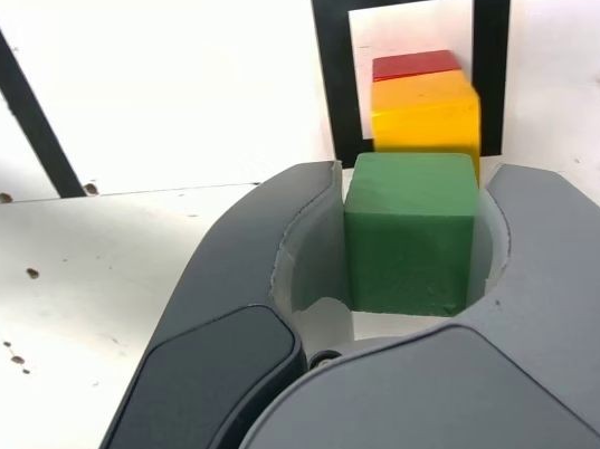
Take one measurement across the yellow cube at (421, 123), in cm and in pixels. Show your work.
Physical size ≈ 4.0 cm
Edge pixels: (371, 123), (479, 123)
Size in the image = 479 - 371 = 108 px
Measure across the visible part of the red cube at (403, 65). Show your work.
Physical size ≈ 4.1 cm
Edge pixels: (372, 70), (456, 58)
Size in the image = sqrt((456 - 372)^2 + (70 - 58)^2) = 85 px
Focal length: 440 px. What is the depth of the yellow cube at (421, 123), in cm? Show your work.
Depth = focal length * physical size / size in the image = 440 * 4.0 / 108 = 16.3 cm
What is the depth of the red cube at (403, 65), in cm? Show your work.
Depth = focal length * physical size / size in the image = 440 * 4.1 / 85 = 21.2 cm
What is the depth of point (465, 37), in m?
0.222
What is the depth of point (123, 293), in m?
0.335
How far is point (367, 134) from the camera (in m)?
0.254
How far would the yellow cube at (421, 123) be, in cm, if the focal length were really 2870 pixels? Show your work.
Depth = focal length * physical size / size in the image = 2870 * 4.0 / 108 = 106.3 cm
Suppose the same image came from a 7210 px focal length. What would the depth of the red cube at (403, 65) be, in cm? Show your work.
Depth = focal length * physical size / size in the image = 7210 * 4.1 / 85 = 347.8 cm
